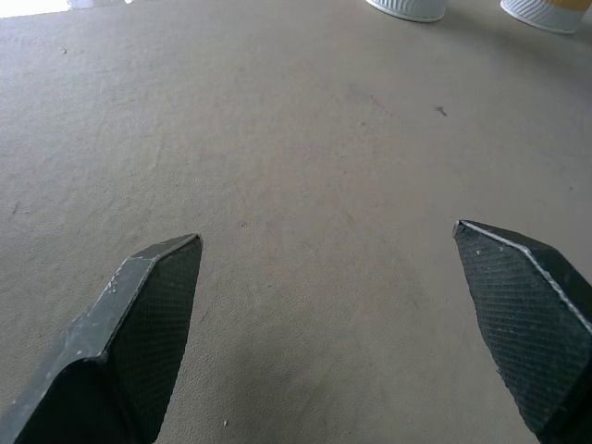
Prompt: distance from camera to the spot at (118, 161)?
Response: 14.2 centimetres

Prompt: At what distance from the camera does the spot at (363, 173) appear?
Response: 16.1 centimetres

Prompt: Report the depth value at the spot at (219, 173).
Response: 14.7 centimetres

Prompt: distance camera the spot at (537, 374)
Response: 6.6 centimetres

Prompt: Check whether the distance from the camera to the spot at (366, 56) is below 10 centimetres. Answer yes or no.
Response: no

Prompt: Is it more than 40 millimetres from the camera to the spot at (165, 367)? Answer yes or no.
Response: yes

